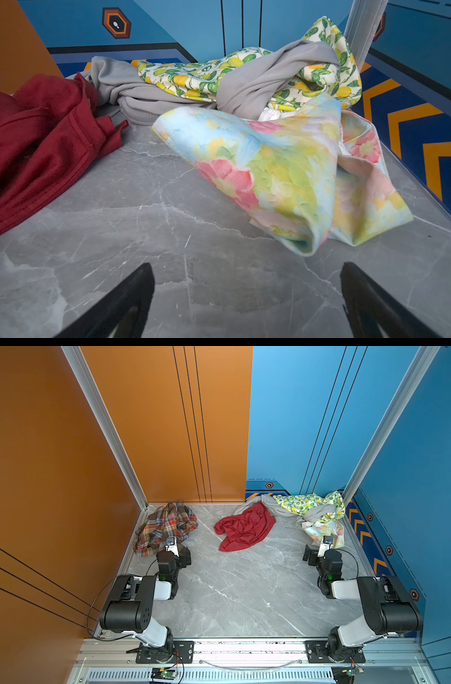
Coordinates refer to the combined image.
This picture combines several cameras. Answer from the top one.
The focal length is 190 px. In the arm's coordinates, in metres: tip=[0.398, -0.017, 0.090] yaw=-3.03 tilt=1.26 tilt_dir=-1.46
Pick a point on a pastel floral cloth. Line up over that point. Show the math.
Pastel floral cloth: pixel (275, 175)
Going straight down, the gripper lands at: (245, 309)
Gap right in the image ≈ 0.018 m
Gap up in the image ≈ 0.041 m
Image right, in the arm's axes = (cos(yaw), sin(yaw)) = (cos(-3.03), sin(-3.03)) = (-0.994, -0.111)
Image up, in the arm's axes = (-sin(yaw), cos(yaw)) = (0.111, -0.994)
Move = gap right * image right + gap up * image up = 0.018 * (-0.994, -0.111) + 0.041 * (0.111, -0.994) = (-0.013, -0.043) m
Target = tip + move = (0.398, -0.017) + (-0.013, -0.043) = (0.385, -0.060) m
Length of the move = sqrt((-0.013)^2 + (-0.043)^2) = 0.045 m
Lined up to begin with (within 0.02 m)? 0.045 >= 0.02, so no
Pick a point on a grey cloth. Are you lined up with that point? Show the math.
Grey cloth: pixel (275, 69)
Going straight down, the gripper lands at: (245, 309)
Gap right in the image ≈ 0.037 m
Gap up in the image ≈ 0.202 m
Image right, in the arm's axes = (cos(yaw), sin(yaw)) = (cos(-3.03), sin(-3.03)) = (-0.994, -0.111)
Image up, in the arm's axes = (-sin(yaw), cos(yaw)) = (0.111, -0.994)
Move = gap right * image right + gap up * image up = 0.037 * (-0.994, -0.111) + 0.202 * (0.111, -0.994) = (-0.014, -0.205) m
Target = tip + move = (0.398, -0.017) + (-0.014, -0.205) = (0.384, -0.222) m
Length of the move = sqrt((-0.014)^2 + (-0.205)^2) = 0.205 m
Lined up (within 0.02 m)? 0.205 >= 0.02, so no
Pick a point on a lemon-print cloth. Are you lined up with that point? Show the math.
Lemon-print cloth: pixel (205, 76)
Going straight down, the gripper lands at: (245, 309)
Gap right in the image ≈ -0.059 m
Gap up in the image ≈ 0.259 m
Image right, in the arm's axes = (cos(yaw), sin(yaw)) = (cos(-3.03), sin(-3.03)) = (-0.994, -0.111)
Image up, in the arm's axes = (-sin(yaw), cos(yaw)) = (0.111, -0.994)
Move = gap right * image right + gap up * image up = -0.059 * (-0.994, -0.111) + 0.259 * (0.111, -0.994) = (0.087, -0.251) m
Target = tip + move = (0.398, -0.017) + (0.087, -0.251) = (0.485, -0.268) m
Length of the move = sqrt(0.087^2 + (-0.251)^2) = 0.266 m
Lined up (within 0.02 m)? 0.266 >= 0.02, so no
